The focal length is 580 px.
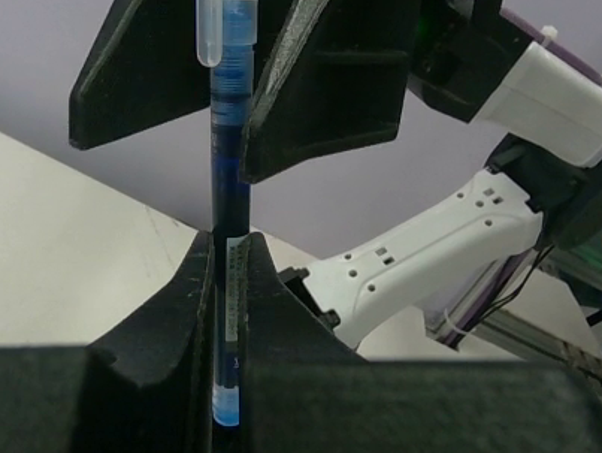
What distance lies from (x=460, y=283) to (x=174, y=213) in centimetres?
39.4

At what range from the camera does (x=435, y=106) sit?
308 mm

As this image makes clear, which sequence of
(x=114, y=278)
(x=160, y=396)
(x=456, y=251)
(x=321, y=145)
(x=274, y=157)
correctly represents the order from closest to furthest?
1. (x=160, y=396)
2. (x=274, y=157)
3. (x=321, y=145)
4. (x=456, y=251)
5. (x=114, y=278)

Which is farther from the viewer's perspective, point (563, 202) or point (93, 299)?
point (93, 299)

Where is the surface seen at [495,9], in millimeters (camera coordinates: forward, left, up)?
(286, -96, 107)

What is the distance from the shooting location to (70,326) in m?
0.520

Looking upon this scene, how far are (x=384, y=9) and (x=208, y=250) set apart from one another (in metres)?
0.082

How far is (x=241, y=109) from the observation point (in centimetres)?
11.7

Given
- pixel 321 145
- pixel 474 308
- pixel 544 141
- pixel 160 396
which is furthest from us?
pixel 474 308

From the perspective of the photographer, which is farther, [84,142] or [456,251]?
[456,251]

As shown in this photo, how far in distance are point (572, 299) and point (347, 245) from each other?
590 millimetres

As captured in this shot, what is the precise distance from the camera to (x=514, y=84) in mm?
345

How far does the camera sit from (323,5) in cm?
12.9

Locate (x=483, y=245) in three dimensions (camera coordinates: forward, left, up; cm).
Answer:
(46.6, -14.1, -1.4)

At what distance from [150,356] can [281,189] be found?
0.677 meters

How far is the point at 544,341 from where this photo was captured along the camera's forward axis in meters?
0.948

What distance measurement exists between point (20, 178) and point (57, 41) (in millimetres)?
176

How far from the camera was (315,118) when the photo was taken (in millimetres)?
142

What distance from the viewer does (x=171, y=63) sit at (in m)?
0.155

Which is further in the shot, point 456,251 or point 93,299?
point 93,299

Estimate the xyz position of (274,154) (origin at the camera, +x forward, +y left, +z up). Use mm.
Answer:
(121, 6, 15)

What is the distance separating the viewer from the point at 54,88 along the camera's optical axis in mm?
701

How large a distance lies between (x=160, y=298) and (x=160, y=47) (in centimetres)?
7.4
